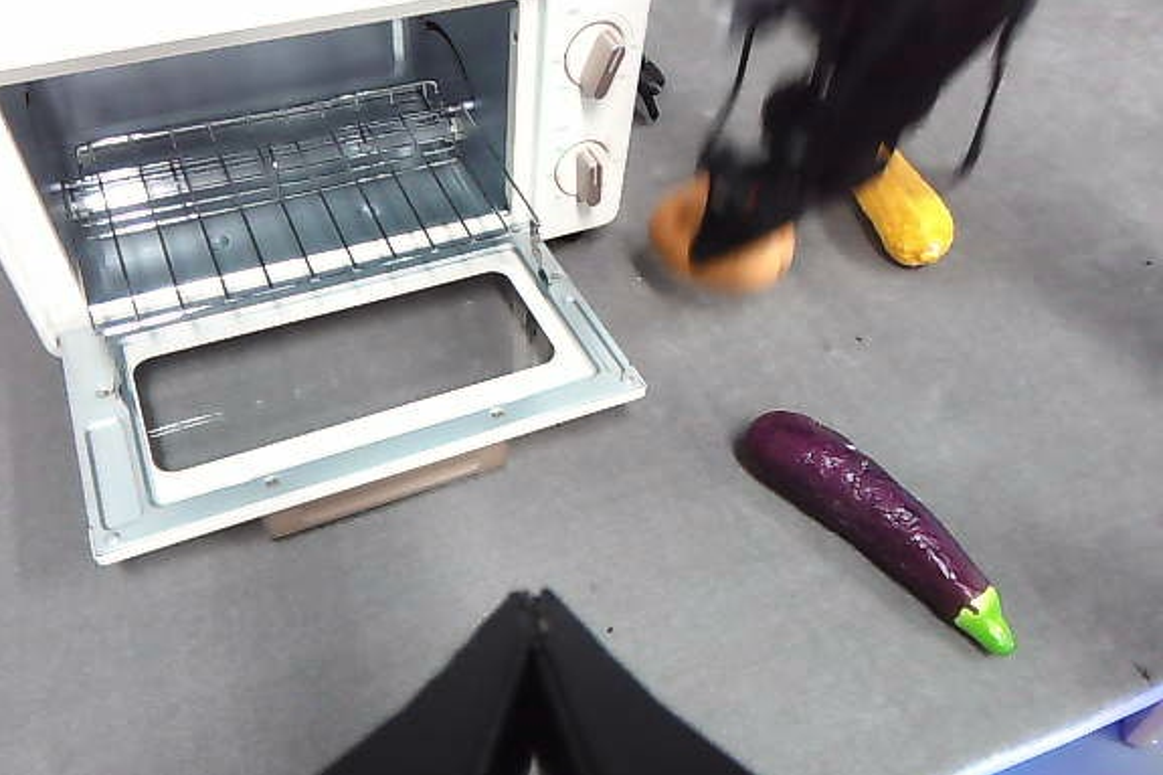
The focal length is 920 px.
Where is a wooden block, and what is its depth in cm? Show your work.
Position in the image: (320, 512)
Endpoints: (267, 528), (506, 451)
Size in pixels = √((506 - 267)² + (528 - 451)²) = 251 px
Actual size ≈ 13.8 cm
Depth = focal length × actual size / size in pixels = 920 × 13.8 / 251 = 50.6 cm
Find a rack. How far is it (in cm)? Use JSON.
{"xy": [253, 205], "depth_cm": 59.5}
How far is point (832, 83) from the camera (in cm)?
46.3
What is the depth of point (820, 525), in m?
0.509
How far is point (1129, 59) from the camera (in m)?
0.842
